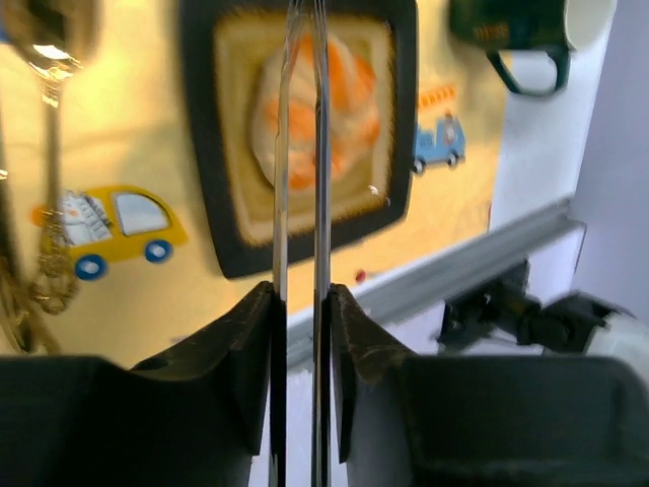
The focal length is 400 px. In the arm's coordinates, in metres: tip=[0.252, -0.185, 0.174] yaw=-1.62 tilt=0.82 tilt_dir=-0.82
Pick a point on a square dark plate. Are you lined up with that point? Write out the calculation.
Square dark plate: pixel (241, 259)
Where the gripper would land if it went straight down: (302, 292)
Gap right in the image ≈ 0.042 m, ignoring height (the point only appears left of the landing spot because of the viewpoint)
Gap up in the image ≈ -0.038 m, ignoring height (the point only appears above the landing spot because of the viewpoint)
Image right, in the arm's axes = (cos(yaw), sin(yaw)) = (cos(-1.62), sin(-1.62)) = (-0.049, -0.999)
Image up, in the arm's axes = (-sin(yaw), cos(yaw)) = (0.999, -0.049)
Move = gap right × image right + gap up × image up = 0.042 × (-0.049, -0.999) + (-0.038) × (0.999, -0.049) = (-0.040, -0.040) m
Target = tip + move = (0.252, -0.185) + (-0.040, -0.040) = (0.212, -0.225) m
Distance to move = √((-0.040)² + (-0.040)²) = 0.057 m
Lined up (within 0.02 m)? 0.057 ≥ 0.02, so no
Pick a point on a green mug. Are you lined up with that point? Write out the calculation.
Green mug: pixel (555, 27)
Where the gripper would land if it went straight down: (302, 292)
Gap right in the image ≈ 0.264 m
Gap up in the image ≈ 0.123 m
Image right, in the arm's axes = (cos(yaw), sin(yaw)) = (cos(-1.62), sin(-1.62)) = (-0.049, -0.999)
Image up, in the arm's axes = (-sin(yaw), cos(yaw)) = (0.999, -0.049)
Move = gap right × image right + gap up × image up = 0.264 × (-0.049, -0.999) + 0.123 × (0.999, -0.049) = (0.110, -0.270) m
Target = tip + move = (0.252, -0.185) + (0.110, -0.270) = (0.362, -0.455) m
Distance to move = √(0.110² + (-0.270)²) = 0.292 m
Lined up (within 0.02 m)? 0.292 ≥ 0.02, so no
